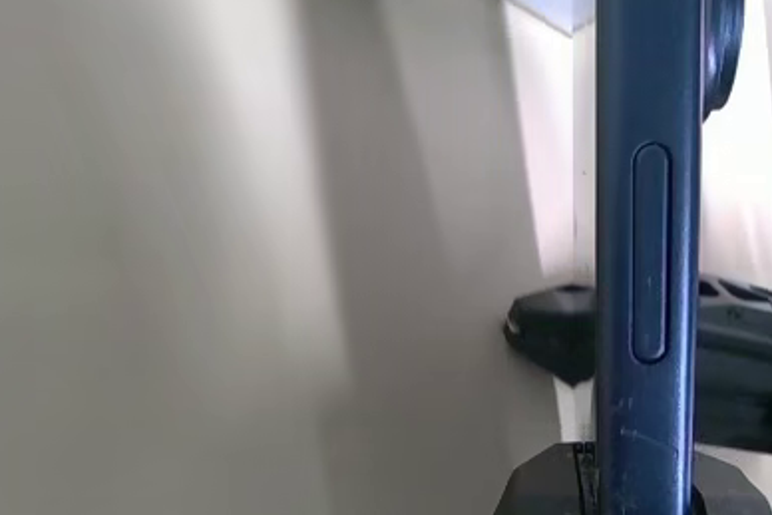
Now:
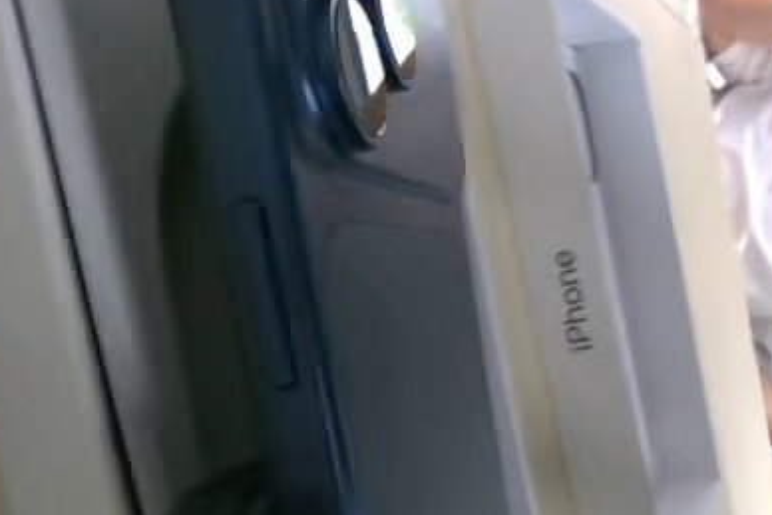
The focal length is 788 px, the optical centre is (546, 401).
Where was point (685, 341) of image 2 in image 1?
out of view
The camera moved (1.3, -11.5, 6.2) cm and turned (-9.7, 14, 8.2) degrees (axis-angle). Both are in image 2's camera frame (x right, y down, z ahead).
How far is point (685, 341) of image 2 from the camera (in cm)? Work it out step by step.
In image 1: out of view, so can't triangulate
Depth ≈ 32.2 cm
